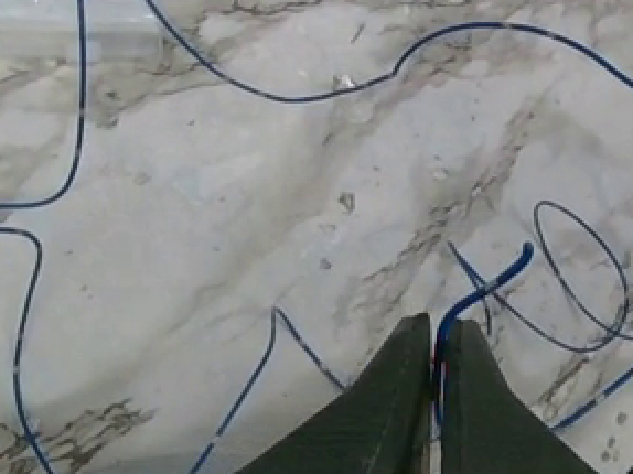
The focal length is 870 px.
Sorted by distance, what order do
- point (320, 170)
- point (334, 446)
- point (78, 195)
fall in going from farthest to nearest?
point (320, 170) > point (78, 195) > point (334, 446)

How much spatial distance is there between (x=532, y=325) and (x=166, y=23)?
188 millimetres

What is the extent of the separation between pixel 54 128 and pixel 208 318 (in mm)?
82

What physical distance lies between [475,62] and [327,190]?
3.29 inches

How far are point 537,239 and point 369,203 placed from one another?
3.12 inches

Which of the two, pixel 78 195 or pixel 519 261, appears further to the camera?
pixel 519 261

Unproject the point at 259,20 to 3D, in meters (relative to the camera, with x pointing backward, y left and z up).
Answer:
(-0.324, 0.020, 0.079)

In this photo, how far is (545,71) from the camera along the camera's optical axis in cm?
36.3

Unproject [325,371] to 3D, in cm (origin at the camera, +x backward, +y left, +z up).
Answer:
(-33.6, -0.4, -5.1)

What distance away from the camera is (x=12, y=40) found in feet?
0.975

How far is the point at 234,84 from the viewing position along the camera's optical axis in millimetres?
322

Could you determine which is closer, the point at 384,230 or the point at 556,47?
the point at 384,230

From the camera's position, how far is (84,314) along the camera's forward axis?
1.016 ft

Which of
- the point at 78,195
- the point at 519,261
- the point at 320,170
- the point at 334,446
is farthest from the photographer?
the point at 519,261

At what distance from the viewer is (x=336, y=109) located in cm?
33.4

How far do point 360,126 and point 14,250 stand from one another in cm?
12.8

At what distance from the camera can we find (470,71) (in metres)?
0.352

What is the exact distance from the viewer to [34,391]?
30.5cm

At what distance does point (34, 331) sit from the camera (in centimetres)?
30.5

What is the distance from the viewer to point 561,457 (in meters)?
0.083

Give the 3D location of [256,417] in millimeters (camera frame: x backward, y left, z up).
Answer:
(-329, 21, -67)

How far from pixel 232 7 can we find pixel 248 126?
0.043m

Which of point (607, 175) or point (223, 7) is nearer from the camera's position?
point (223, 7)
